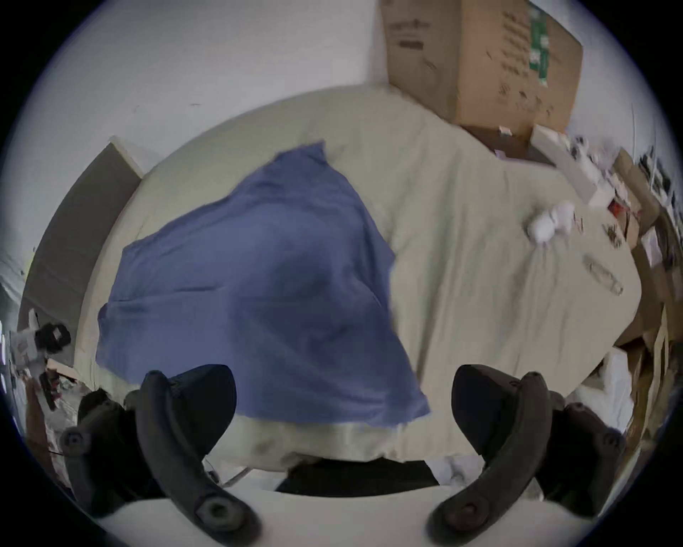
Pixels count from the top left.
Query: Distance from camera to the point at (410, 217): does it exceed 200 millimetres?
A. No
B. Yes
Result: B
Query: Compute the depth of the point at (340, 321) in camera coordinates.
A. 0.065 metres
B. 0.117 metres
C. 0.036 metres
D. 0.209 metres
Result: D
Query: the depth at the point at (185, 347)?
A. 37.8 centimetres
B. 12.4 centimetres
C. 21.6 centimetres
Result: C
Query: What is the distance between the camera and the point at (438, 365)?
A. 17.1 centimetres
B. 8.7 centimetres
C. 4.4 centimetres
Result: A
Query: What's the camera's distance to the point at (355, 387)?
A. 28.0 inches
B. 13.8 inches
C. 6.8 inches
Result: C
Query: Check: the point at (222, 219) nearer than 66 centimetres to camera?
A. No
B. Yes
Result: B
